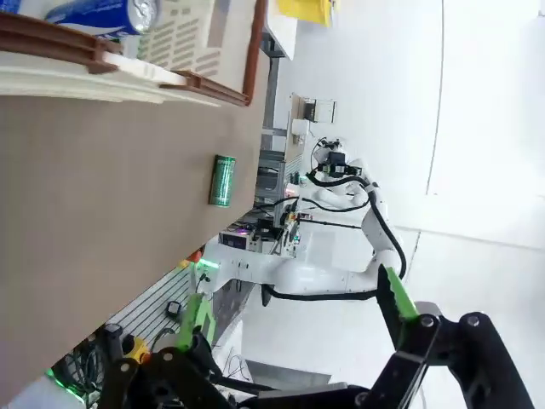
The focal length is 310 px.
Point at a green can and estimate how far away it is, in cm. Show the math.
Pixel: (224, 164)
Opposite edges: (219, 206), (226, 155)
Size in pixels = √((226 − 219)² + (206 − 155)²) = 51 px
Physical size ≈ 13.0 cm
Depth = focal length × physical size ÷ size in pixels = 310 × 13.0 ÷ 51 = 79.0 cm
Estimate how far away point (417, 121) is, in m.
3.815
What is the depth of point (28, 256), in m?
0.273
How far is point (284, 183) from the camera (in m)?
2.742
